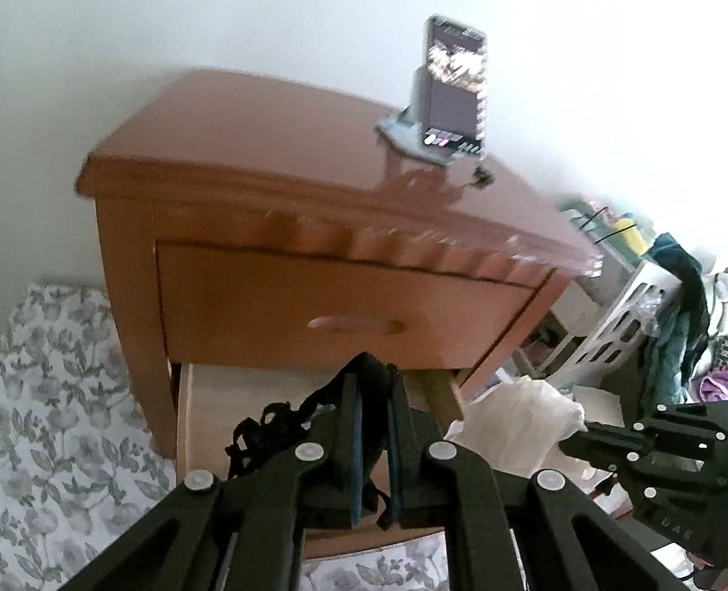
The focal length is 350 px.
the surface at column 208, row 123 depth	24 cm
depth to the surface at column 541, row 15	44 cm
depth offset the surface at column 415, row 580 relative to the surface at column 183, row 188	25 cm
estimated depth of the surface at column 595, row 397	85 cm
